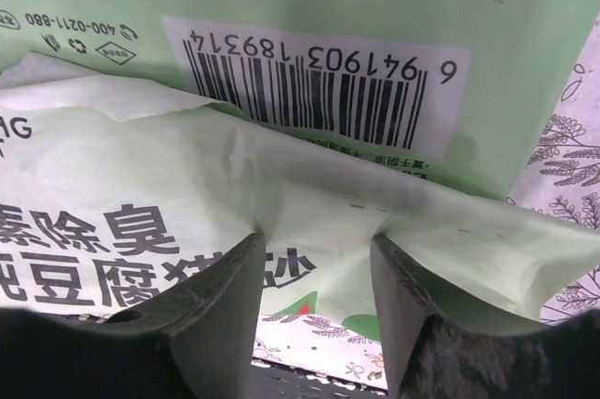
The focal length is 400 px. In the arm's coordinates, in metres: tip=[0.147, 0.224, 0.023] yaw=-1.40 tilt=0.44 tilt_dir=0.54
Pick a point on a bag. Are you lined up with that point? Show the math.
Bag: pixel (401, 65)
Where the gripper would land: (317, 245)
Gap right in the image ≈ 0.025 m
Gap up in the image ≈ 0.067 m
Image right, in the arm's axes = (cos(yaw), sin(yaw)) = (cos(-1.40), sin(-1.40)) = (0.170, -0.985)
Image up, in the arm's axes = (-sin(yaw), cos(yaw)) = (0.985, 0.170)
Move = gap right * image right + gap up * image up = 0.025 * (0.170, -0.985) + 0.067 * (0.985, 0.170) = (0.070, -0.013) m
Target = tip + move = (0.147, 0.224) + (0.070, -0.013) = (0.217, 0.211) m
Distance to move = sqrt(0.070^2 + (-0.013)^2) = 0.071 m
Lined up (within 0.02 m)? 0.071 >= 0.02, so no
